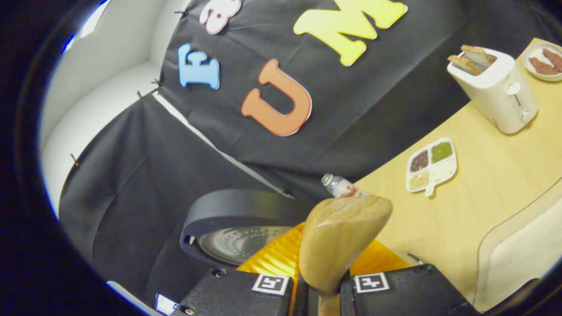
Question: Find the depth of the divided dish at column 432, row 164. I need it in centimetres.
Answer: The distance between the lens and the divided dish at column 432, row 164 is 39.3 centimeters.

Question: The spot at column 323, row 37 vs the wooden spoon at column 336, row 245, which is nearer the lens?
Answer: For the spot at column 323, row 37 versus the wooden spoon at column 336, row 245, closer to the camera is the wooden spoon at column 336, row 245.

Question: Depth to the bottle at column 339, row 185, please. I need it in centimetres.
Answer: The distance from the camera to the bottle at column 339, row 185 is 57.1 centimeters.

